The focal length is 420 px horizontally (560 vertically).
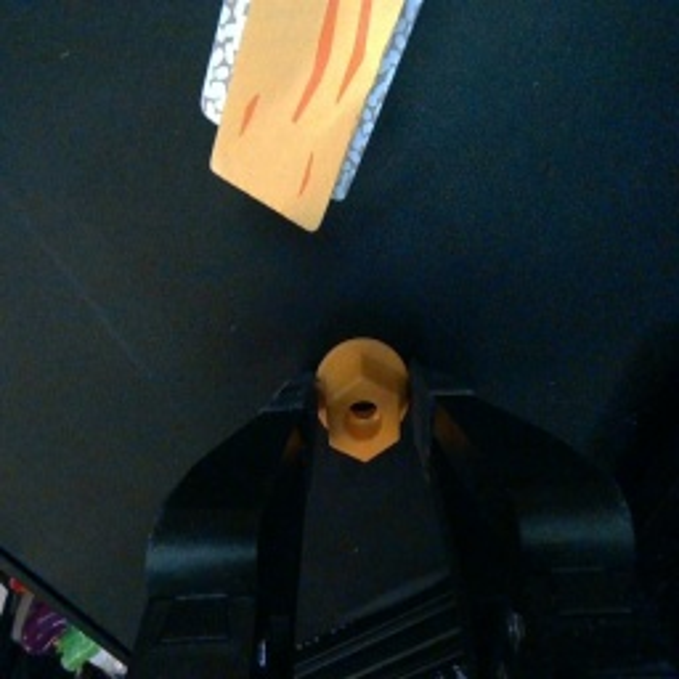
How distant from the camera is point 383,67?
0.09 m

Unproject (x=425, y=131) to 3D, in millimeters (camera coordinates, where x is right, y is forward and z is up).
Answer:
(25, 118, 45)

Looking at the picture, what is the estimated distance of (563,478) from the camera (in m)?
0.08

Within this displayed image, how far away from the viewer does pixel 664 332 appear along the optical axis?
0.460 feet

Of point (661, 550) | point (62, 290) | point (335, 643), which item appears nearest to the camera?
point (62, 290)

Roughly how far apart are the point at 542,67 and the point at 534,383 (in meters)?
0.08

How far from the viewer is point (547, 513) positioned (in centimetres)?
7.1

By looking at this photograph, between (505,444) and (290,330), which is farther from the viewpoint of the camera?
(290,330)

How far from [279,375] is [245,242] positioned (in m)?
0.04

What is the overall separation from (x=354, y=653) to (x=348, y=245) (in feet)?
0.51

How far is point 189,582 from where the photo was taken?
0.07 metres

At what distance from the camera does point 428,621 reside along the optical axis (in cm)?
19.3

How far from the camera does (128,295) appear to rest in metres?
0.14

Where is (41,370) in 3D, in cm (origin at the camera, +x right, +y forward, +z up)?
(-11.1, 15.3, -0.8)

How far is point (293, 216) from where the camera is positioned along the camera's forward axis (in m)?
0.10

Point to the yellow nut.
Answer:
[359,399]

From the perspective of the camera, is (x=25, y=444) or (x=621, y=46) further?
(x=25, y=444)
